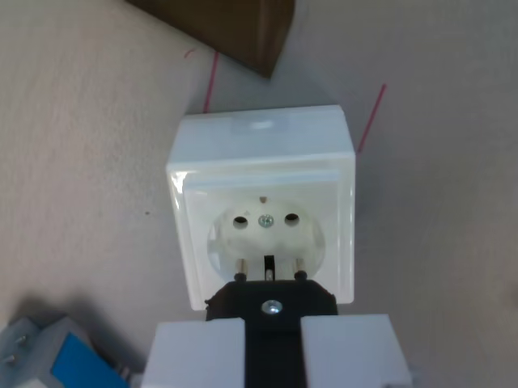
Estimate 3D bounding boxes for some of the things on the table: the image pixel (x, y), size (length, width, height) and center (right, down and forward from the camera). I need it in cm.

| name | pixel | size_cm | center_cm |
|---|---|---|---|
| white power socket | [251, 186] | [6.0, 5.8, 5.2] | [0.3, 0.2, 18.2] |

